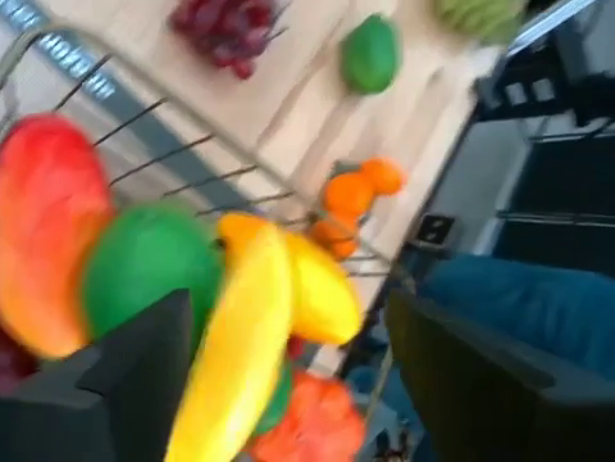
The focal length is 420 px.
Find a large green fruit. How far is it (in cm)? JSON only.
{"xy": [156, 256], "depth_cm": 17.0}
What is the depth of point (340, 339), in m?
0.27
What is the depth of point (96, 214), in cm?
19.7
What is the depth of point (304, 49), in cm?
37.4
